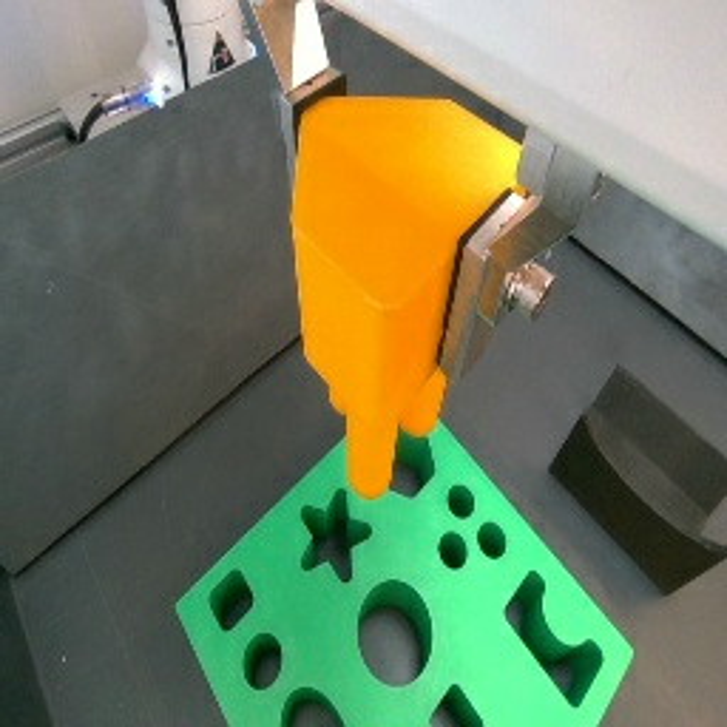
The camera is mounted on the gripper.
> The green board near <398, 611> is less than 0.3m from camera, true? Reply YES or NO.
NO
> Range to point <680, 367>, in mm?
Depth: 480mm.
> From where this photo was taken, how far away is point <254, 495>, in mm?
The depth is 402mm.
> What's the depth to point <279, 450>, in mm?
Its depth is about 424mm.
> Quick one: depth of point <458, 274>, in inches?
Its depth is about 4.6in.
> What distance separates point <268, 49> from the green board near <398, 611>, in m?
approx 0.322m
